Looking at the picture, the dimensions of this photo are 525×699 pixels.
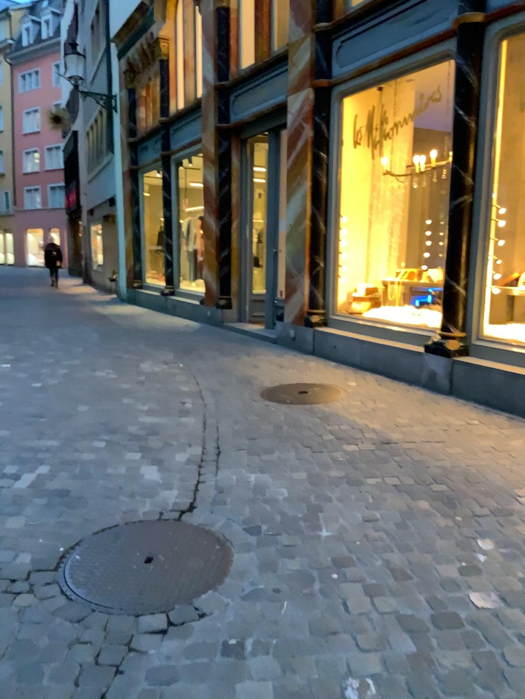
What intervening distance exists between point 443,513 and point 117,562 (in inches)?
60.5

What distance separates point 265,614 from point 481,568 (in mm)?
917

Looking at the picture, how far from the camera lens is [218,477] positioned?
331cm

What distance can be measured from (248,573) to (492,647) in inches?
36.8

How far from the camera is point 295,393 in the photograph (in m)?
4.92

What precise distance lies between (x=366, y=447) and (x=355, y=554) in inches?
50.6

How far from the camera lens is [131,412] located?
14.5 ft

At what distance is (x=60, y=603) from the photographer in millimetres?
2178

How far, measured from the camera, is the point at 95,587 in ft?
7.50

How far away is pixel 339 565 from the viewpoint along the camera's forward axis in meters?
2.42

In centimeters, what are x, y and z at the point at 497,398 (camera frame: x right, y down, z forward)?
(182, 44, 450)

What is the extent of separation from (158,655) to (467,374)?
3.61 metres

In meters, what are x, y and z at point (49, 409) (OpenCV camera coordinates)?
(-1.61, 0.52, 4.44)

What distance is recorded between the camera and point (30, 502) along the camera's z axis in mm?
2951

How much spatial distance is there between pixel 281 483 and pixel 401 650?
138 cm

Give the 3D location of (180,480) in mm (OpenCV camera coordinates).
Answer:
(-454, 779, 3277)

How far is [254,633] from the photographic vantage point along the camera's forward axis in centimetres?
200

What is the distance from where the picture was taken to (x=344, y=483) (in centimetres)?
321
